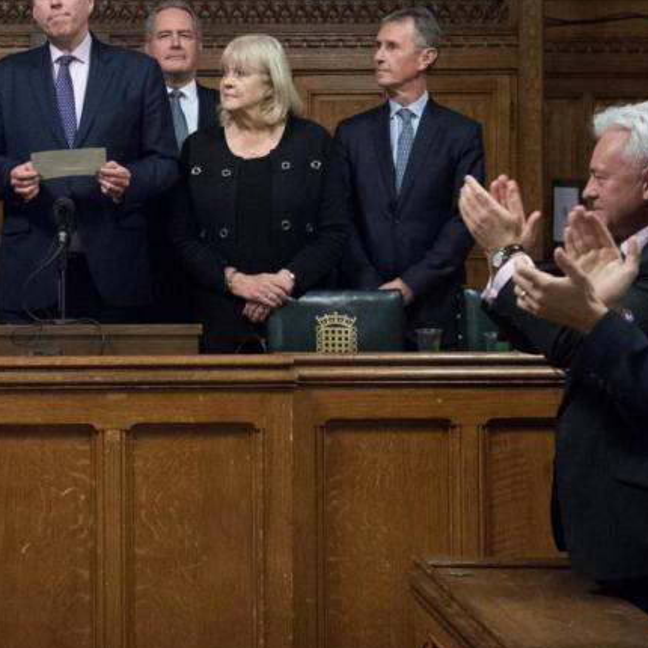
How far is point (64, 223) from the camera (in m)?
4.73
